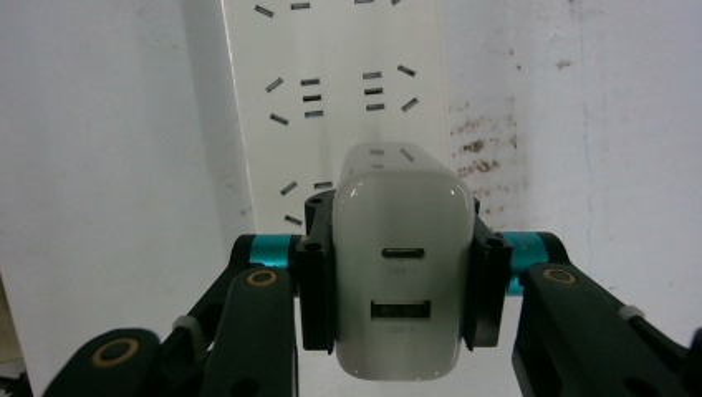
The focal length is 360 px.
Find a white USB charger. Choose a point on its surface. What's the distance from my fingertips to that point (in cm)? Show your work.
Where the fingertips would meet: at (379, 219), depth ≈ 11.2 cm
White USB charger: at (398, 275), depth ≈ 8.0 cm
Ahead = object depth - fingertip depth = 8.0 - 11.2 = -3.2 cm
Right of the fingertips ≈ 0.2 cm
Down from the fingertips ≈ 1.1 cm
Total distance = sqrt(ahead^2 + right^2 + down^2) = sqrt((-3.2)^2 + 0.2^2 + 1.1^2) = 3.4 cm
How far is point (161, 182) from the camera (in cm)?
17.4
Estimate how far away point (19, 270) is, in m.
0.18
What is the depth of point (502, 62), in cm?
17.7
